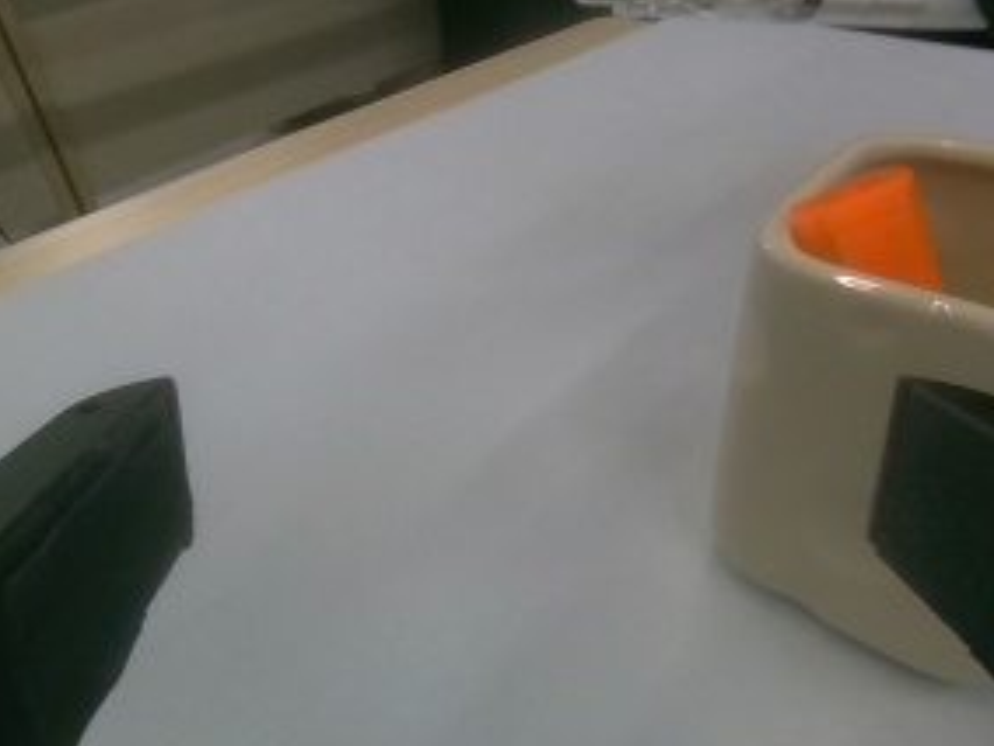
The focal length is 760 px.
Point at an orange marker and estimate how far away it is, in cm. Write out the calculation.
Position in the image: (862, 229)
Edge pixels: (810, 252), (926, 224)
Apparent span = sqrt((926 - 810)^2 + (252 - 224)^2) = 119 px
Real span ≈ 2.3 cm
Distance = focal length * real span / apparent span = 760 * 2.3 / 119 = 14.7 cm
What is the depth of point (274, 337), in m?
0.34
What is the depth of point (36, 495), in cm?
6.6
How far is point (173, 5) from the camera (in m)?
1.41
